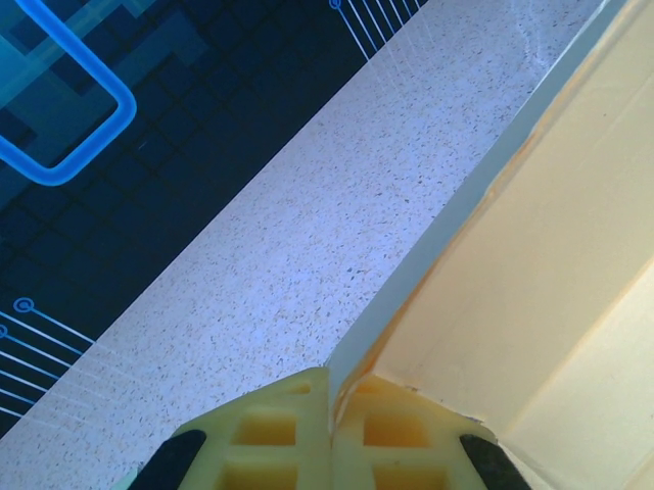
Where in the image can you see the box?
(531, 285)

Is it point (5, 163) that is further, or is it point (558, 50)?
point (5, 163)

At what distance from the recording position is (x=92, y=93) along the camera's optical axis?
1.294ft

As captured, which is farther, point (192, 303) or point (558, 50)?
point (192, 303)

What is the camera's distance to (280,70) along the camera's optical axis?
0.484 meters

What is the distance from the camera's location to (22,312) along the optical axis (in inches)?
16.60

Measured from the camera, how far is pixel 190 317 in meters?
0.384

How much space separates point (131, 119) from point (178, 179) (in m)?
0.079

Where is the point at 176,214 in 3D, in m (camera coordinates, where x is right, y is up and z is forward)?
(-0.179, 0.035, 0.473)

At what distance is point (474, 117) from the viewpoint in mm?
333

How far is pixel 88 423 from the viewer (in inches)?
14.52

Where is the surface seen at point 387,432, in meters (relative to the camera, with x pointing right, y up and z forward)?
(0.011, -0.034, 0.071)

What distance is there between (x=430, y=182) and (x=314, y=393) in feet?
0.864

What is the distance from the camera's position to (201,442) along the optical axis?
0.197ft

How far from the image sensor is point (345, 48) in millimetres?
519

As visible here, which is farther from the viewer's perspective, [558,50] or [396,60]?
[396,60]

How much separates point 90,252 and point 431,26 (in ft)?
1.606

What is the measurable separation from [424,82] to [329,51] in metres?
0.155
